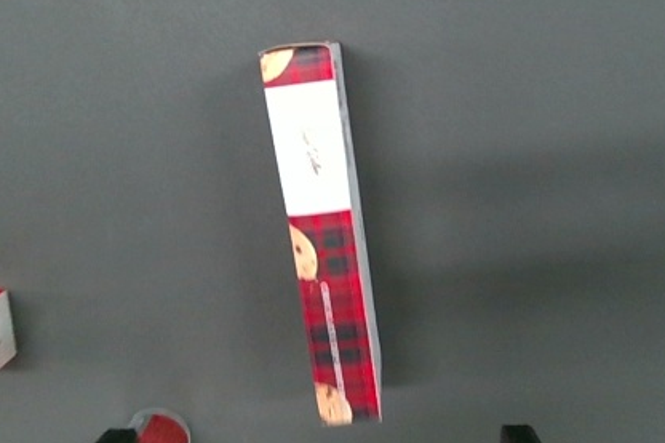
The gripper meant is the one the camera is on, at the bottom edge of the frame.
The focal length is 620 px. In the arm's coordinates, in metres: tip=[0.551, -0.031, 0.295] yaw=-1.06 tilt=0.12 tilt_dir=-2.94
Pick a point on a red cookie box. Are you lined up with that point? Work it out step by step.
Red cookie box: at (323, 240)
Where the gripper would land: (349, 225)
Gap right in the image: about -0.015 m
Gap up in the image: about -0.009 m
Image right, in the arm's axes = (cos(yaw), sin(yaw)) = (cos(-1.06), sin(-1.06)) = (0.489, -0.872)
Image up, in the arm's axes = (-sin(yaw), cos(yaw)) = (0.872, 0.489)
Move = gap right * image right + gap up * image up = -0.015 * (0.489, -0.872) + (-0.009) * (0.872, 0.489) = (-0.015, 0.009) m
New position = tip + move = (0.551, -0.031) + (-0.015, 0.009) = (0.536, -0.022) m
Length of the move = sqrt((-0.015)^2 + 0.009^2) = 0.017 m
Lined up (within 0.02 m)? 0.017 < 0.02, so yes
